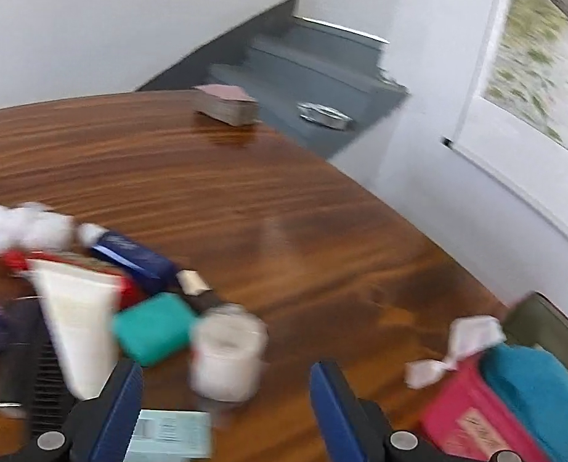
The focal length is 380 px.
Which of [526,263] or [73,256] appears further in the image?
[526,263]

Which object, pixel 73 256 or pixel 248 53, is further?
pixel 248 53

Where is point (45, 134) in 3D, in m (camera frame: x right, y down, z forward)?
(-0.338, -0.151, 0.460)

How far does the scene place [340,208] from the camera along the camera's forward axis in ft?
1.487

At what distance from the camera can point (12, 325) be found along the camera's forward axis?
0.188m

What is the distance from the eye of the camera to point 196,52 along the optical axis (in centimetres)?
179.8

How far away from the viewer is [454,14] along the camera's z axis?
1.122 metres

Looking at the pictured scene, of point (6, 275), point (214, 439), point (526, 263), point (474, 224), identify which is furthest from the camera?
point (474, 224)

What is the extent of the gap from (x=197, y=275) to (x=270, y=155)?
0.930ft

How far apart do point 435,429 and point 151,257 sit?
0.774ft

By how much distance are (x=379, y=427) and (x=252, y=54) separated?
2.107 metres

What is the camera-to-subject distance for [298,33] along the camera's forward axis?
1960mm

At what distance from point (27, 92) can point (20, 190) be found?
1520 millimetres

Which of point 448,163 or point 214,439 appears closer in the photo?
point 214,439

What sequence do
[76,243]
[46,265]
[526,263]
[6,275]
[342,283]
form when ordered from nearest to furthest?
[46,265] → [6,275] → [76,243] → [342,283] → [526,263]

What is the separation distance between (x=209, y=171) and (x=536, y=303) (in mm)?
393

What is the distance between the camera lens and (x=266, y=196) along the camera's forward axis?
1.412ft

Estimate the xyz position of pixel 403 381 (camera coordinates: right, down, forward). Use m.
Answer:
(0.092, 0.108, 0.256)

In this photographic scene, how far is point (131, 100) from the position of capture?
25.11 inches

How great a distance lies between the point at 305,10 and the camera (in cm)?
190.9

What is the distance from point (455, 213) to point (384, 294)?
1098 millimetres

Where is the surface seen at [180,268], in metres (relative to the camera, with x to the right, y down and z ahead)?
(-0.083, 0.030, 0.298)

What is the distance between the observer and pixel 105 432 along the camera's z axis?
0.070 m
